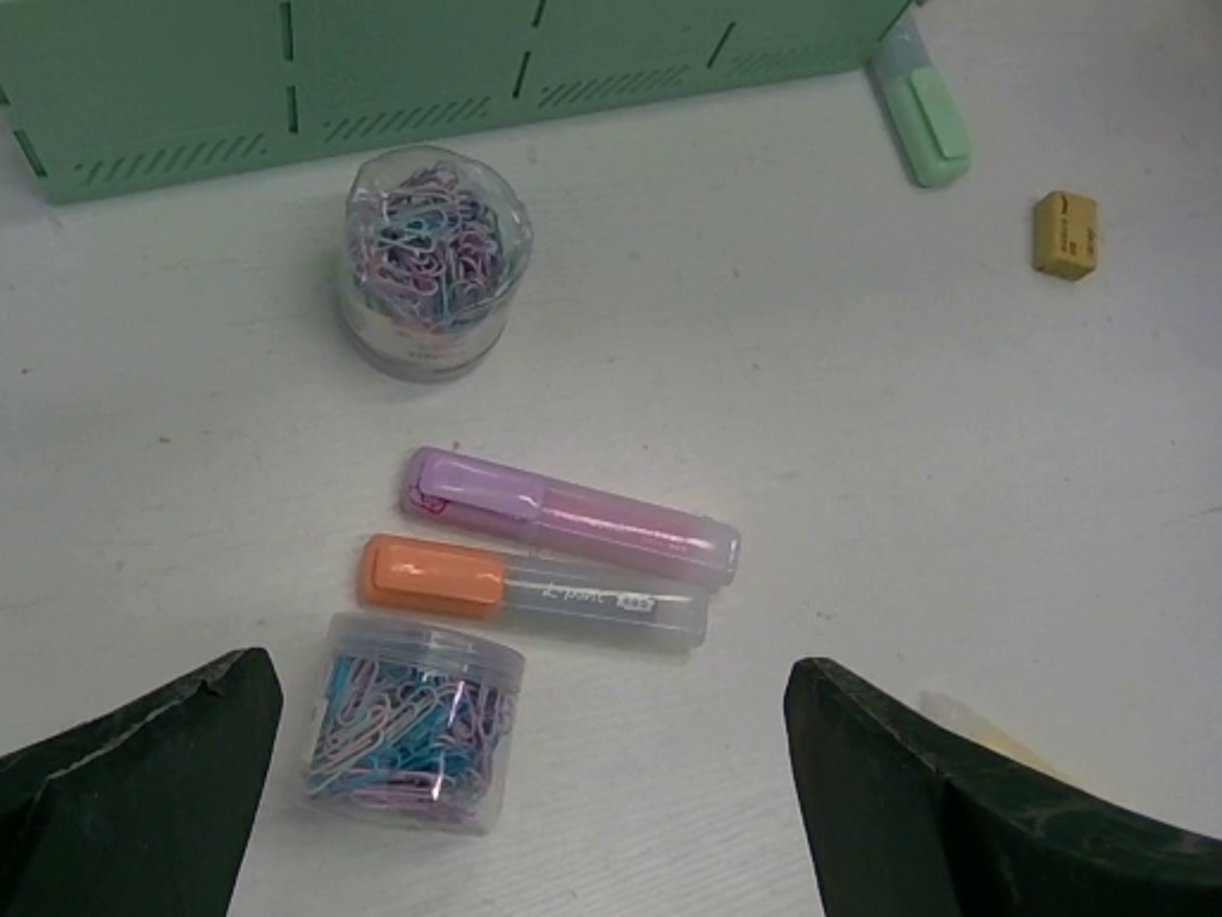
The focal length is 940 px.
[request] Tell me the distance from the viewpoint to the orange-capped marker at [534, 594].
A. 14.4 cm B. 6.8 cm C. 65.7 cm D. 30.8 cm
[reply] D
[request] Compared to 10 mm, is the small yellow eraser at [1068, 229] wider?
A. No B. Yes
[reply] B
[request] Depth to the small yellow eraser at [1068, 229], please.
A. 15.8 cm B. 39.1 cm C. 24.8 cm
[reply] B
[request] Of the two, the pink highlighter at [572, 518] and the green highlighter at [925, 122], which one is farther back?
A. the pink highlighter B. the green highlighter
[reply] B
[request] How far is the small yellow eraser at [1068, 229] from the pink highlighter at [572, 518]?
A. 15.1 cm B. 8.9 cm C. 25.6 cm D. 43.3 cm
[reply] C
